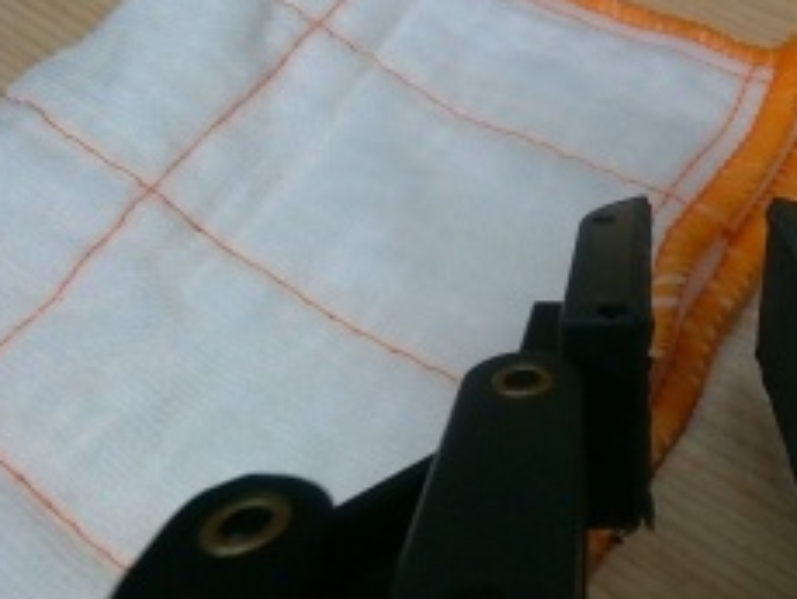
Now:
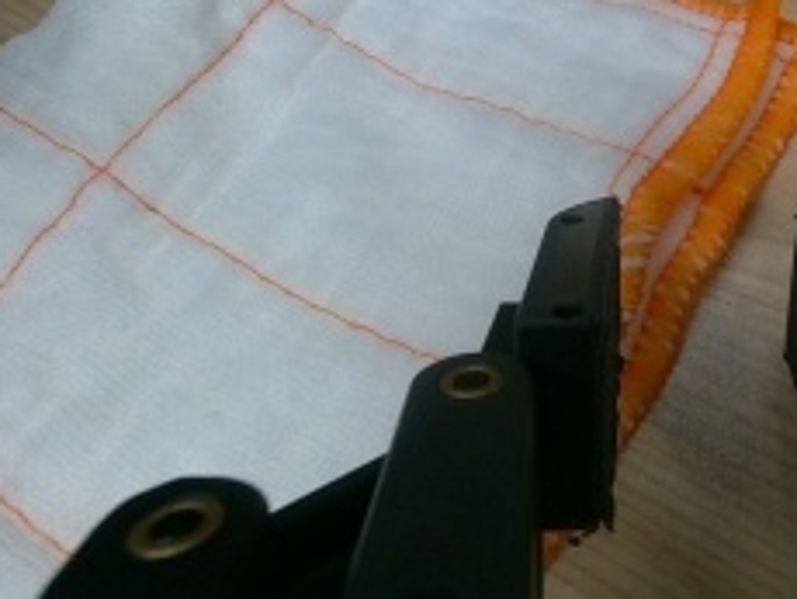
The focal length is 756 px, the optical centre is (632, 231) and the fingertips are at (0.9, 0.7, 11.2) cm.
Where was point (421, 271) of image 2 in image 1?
[461, 301]
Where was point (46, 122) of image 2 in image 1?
[97, 140]
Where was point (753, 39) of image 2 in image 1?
[781, 87]
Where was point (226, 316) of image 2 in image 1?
[272, 338]
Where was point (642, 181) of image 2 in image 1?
[676, 223]
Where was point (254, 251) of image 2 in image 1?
[299, 274]
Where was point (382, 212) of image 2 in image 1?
[424, 242]
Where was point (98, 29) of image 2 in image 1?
[149, 49]
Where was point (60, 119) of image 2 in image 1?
[111, 137]
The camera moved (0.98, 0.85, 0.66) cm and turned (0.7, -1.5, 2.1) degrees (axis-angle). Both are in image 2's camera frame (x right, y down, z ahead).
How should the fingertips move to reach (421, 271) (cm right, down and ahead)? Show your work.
Same point in image 1: (461, 301)
Lens distortion: small
Corrected for the turn = (461, 301) rotated by (-0.7, 1.5, -2.1) degrees = (484, 316)
Parallax in x = 484 - 421 = 63 px
Pixels from centre = 484 - 632 = -148 px
Depth = (focal length * move right - pixels from centre * move ahead) / parallax = (756 * 0.98 - (-148) * 0.66) / 63 = (740.88 - (-97.68)) / 63 = 838.56 / 63 = 13.3 cm
Right of the camera = (x - centre x) * depth / focal length = (421 - 632) * 13.3 / 756 = -3.7 cm
Down from the camera = (y - centre y) * depth / focal length = (271 - 231) * 13.3 / 756 = 0.7 cm
Offset = (right, down, depth) - fingertips = (-3.7, 0.7, 13.3) - (0.9, 0.7, 11.2) = (-4.6, 0.0, 2.1) cm
Would closing now pinch that exact spot? no
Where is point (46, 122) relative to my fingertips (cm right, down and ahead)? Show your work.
Same point in image 1: (97, 140)
Lens distortion: small
Corrected for the turn = (97, 140) rotated by (-0.7, 1.5, -2.1) degrees = (124, 170)
Parallax in x = 124 - 46 = 78 px
Pixels from centre = 124 - 632 = -508 px
Depth = (focal length * move right - pixels from centre * move ahead) / parallax = (756 * 0.98 - (-508) * 0.66) / 78 = (740.88 - (-335.28)) / 78 = 1076.16 / 78 = 13.8 cm
Right of the camera = (x - centre x) * depth / focal length = (46 - 632) * 13.8 / 756 = -10.7 cm
Down from the camera = (y - centre y) * depth / focal length = (122 - 231) * 13.8 / 756 = -2.0 cm
Offset = (right, down, depth) - fingertips = (-10.7, -2.0, 13.8) - (0.9, 0.7, 11.2) = (-11.6, -2.7, 2.6) cm
Would closing now pinch that exact spot? no
